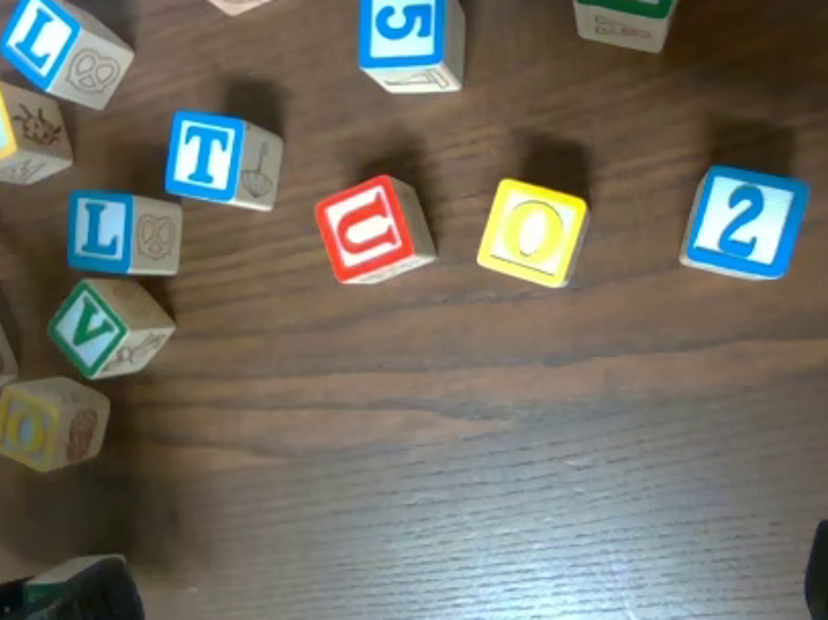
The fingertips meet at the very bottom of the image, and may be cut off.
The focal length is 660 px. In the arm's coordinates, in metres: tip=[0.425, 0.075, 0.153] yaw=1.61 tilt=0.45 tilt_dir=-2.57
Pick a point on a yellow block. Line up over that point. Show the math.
Yellow block: pixel (537, 217)
Where the gripper would land: (557, 432)
Offset right in the image ≈ -0.004 m
Offset up in the image ≈ 0.076 m
Image right, in the arm's axes = (cos(yaw), sin(yaw)) = (cos(1.61), sin(1.61)) = (-0.039, 0.999)
Image up, in the arm's axes = (-sin(yaw), cos(yaw)) = (-0.999, -0.039)
Move = offset right · image right + offset up · image up = -0.004 · (-0.039, 0.999) + 0.076 · (-0.999, -0.039) = (-0.076, -0.007) m
Goal = tip + move = (0.425, 0.075) + (-0.076, -0.007) = (0.349, 0.068) m
Length of the move = √((-0.076)² + (-0.007)²) = 0.076 m
Lined up before the move (within 0.02 m)? 0.076 ≥ 0.02, so no
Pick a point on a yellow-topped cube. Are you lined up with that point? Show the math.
Yellow-topped cube: pixel (3, 119)
Where the gripper would land: (557, 432)
Offset right in the image ≈ -0.217 m
Offset up in the image ≈ 0.123 m
Image right, in the arm's axes = (cos(yaw), sin(yaw)) = (cos(1.61), sin(1.61)) = (-0.039, 0.999)
Image up, in the arm's axes = (-sin(yaw), cos(yaw)) = (-0.999, -0.039)
Move = offset right · image right + offset up · image up = -0.217 · (-0.039, 0.999) + 0.123 · (-0.999, -0.039) = (-0.114, -0.222) m
Goal = tip + move = (0.425, 0.075) + (-0.114, -0.222) = (0.311, -0.147) m
Length of the move = √((-0.114)² + (-0.222)²) = 0.250 m
Lined up (within 0.02 m)? 0.250 ≥ 0.02, so no
